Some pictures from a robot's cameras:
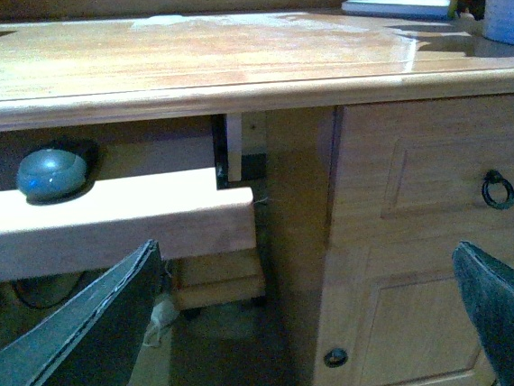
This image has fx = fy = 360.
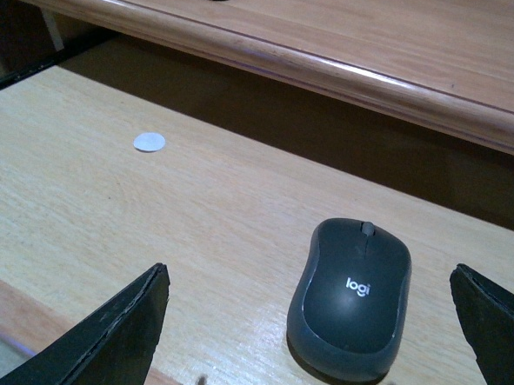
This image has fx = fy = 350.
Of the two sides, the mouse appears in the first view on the left.
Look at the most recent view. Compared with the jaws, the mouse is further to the right in the image.
